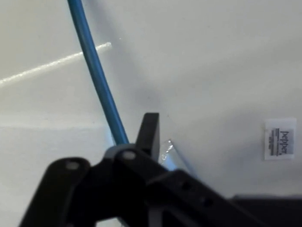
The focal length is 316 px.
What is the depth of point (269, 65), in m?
0.238
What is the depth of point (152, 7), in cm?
22.1
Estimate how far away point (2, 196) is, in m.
0.280
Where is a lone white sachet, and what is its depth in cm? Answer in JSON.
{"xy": [279, 139], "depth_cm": 26.3}
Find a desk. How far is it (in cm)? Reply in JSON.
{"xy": [293, 44], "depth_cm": 23.2}
